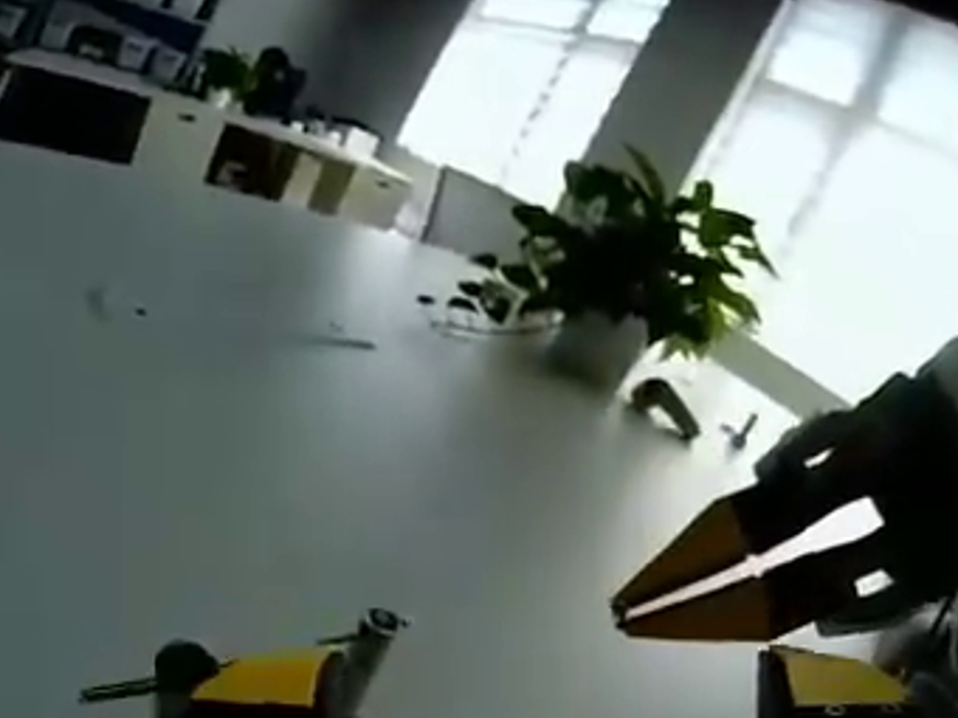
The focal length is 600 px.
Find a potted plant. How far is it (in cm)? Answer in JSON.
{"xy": [641, 271], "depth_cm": 86.7}
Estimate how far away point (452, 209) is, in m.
1.70
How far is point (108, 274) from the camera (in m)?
0.44
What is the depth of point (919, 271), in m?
2.06
